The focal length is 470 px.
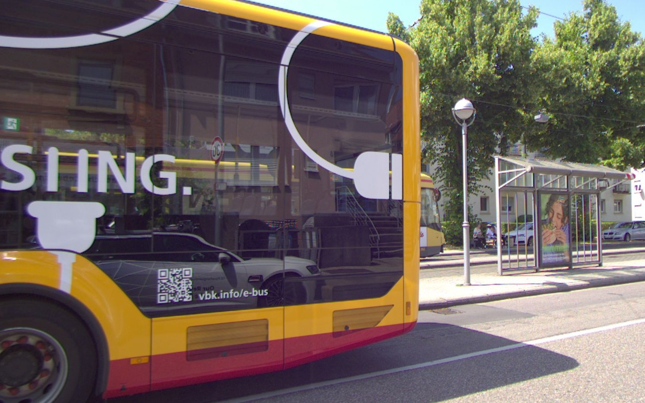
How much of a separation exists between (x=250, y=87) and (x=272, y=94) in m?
0.22

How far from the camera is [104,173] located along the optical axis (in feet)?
11.6

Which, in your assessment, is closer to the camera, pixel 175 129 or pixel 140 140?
pixel 140 140

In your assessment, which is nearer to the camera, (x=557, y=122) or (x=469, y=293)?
(x=469, y=293)

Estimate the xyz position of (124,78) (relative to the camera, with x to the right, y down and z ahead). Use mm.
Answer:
(-1487, -898, 3726)

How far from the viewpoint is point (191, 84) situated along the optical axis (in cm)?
392

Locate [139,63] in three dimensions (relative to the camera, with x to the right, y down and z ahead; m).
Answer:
(-1.36, -0.99, 3.68)

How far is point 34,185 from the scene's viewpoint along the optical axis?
3.24m

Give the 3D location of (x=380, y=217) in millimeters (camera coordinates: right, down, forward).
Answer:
(553, 144, 4422)

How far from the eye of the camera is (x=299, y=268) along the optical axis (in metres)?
3.96

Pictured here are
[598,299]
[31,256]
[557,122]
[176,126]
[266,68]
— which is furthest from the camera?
[557,122]

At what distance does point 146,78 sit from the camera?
368 centimetres

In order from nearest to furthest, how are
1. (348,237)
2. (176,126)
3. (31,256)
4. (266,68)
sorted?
(31,256)
(266,68)
(348,237)
(176,126)

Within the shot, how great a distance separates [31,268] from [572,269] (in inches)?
440

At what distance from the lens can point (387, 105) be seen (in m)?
4.56

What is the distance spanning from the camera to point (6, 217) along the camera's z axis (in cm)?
322

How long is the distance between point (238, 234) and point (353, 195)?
1137 millimetres

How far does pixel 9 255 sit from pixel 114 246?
61 cm

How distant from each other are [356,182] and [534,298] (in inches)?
210

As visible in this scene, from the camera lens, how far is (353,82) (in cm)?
439

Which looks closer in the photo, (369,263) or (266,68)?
(266,68)

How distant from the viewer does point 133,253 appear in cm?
347

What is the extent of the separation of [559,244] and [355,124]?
29.9ft
